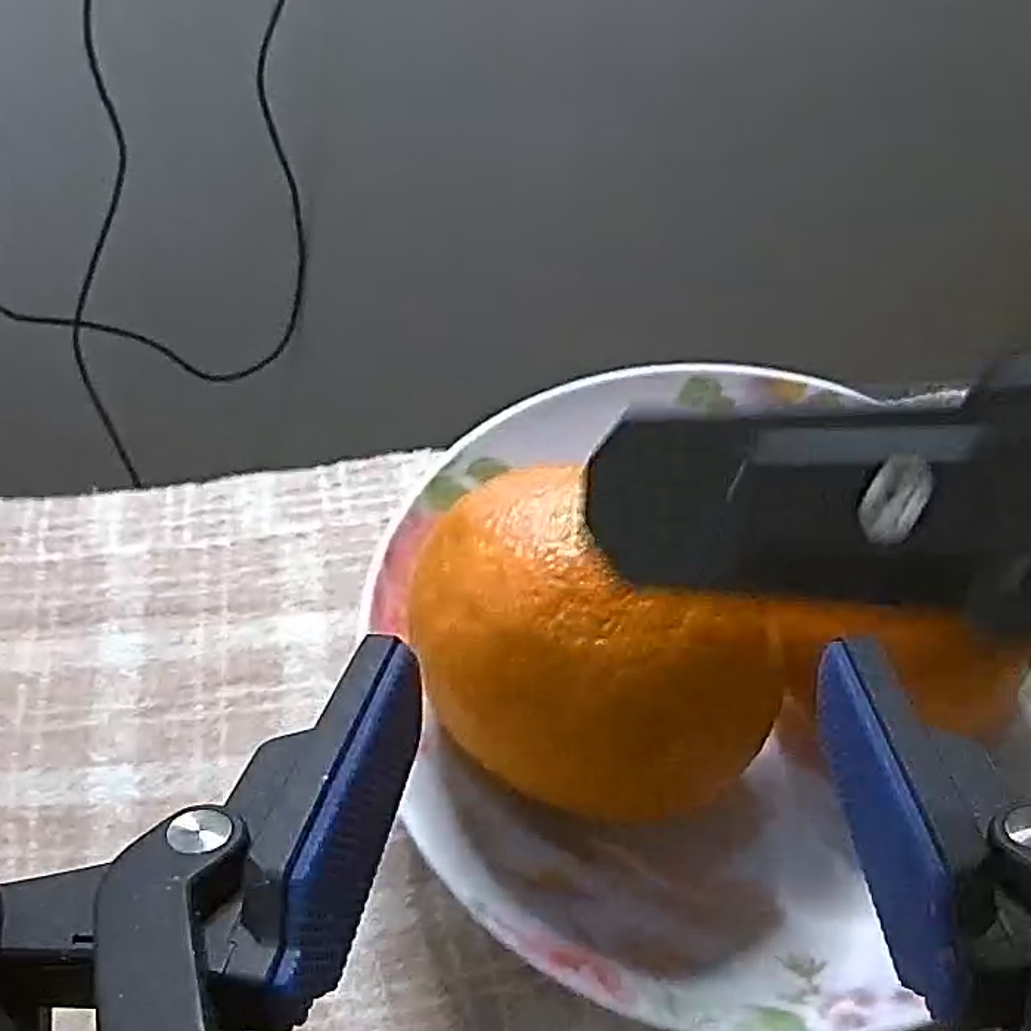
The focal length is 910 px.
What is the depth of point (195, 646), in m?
0.205
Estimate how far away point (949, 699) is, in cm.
16.7
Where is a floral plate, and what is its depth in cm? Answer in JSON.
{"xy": [727, 921], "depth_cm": 15.7}
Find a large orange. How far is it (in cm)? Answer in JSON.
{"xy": [596, 693], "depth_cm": 14.2}
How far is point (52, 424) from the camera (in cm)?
48.7
